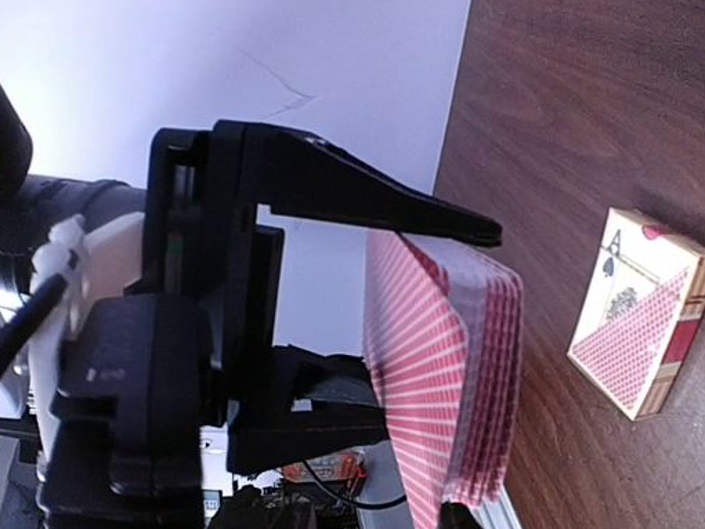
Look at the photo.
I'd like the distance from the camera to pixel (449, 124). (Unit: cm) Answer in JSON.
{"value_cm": 47}

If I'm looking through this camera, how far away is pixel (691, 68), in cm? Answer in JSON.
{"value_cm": 17}

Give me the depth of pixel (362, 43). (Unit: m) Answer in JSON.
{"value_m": 0.46}

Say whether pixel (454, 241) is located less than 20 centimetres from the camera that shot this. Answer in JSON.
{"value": true}

